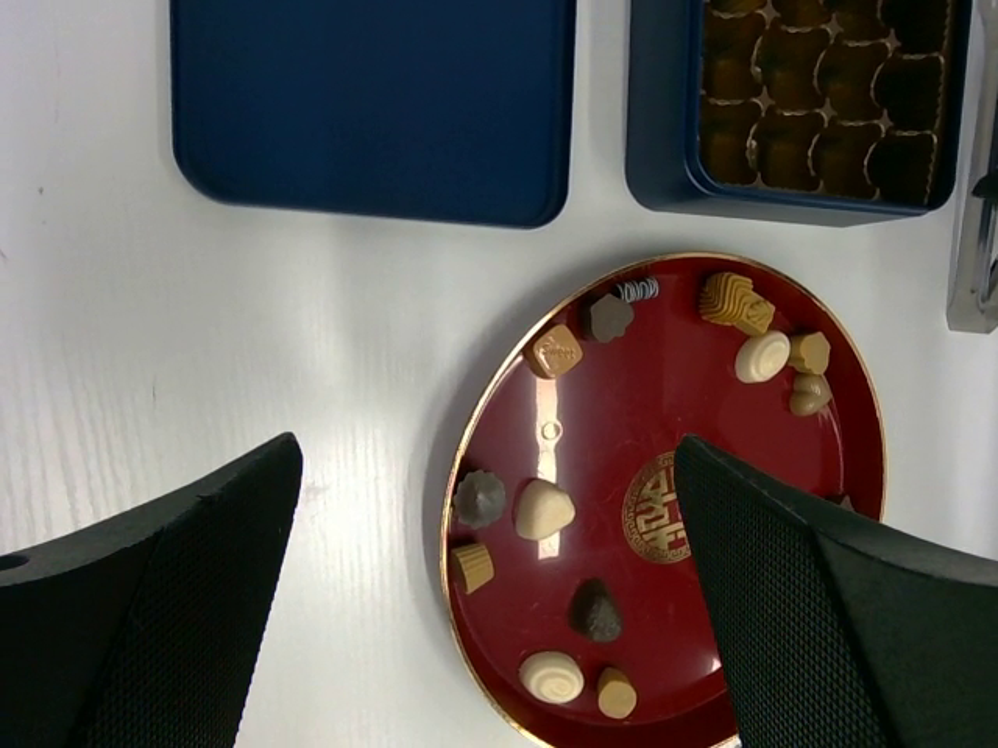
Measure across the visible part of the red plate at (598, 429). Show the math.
Actual size ≈ 29.3 cm
Edge pixels: (506, 717), (795, 284)
Size in the image = sqrt((795 - 506)^2 + (717 - 284)^2) = 521 px
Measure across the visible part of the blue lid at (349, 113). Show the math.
Actual size ≈ 19.1 cm
Edge pixels: (173, 113), (569, 113)
Size in the image = 569 - 173 = 396 px
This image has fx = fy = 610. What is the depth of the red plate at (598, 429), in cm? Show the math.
Depth = focal length * actual size / size in the image = 610 * 29.3 / 521 = 34.3 cm
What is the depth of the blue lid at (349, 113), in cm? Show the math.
Depth = focal length * actual size / size in the image = 610 * 19.1 / 396 = 29.4 cm
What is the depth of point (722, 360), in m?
0.373
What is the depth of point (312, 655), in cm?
31.0
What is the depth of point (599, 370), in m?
0.345
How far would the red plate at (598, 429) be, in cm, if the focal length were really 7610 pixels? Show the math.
Depth = focal length * actual size / size in the image = 7610 * 29.3 / 521 = 428.0 cm
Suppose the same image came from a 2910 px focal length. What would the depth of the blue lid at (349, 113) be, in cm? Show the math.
Depth = focal length * actual size / size in the image = 2910 * 19.1 / 396 = 140.4 cm
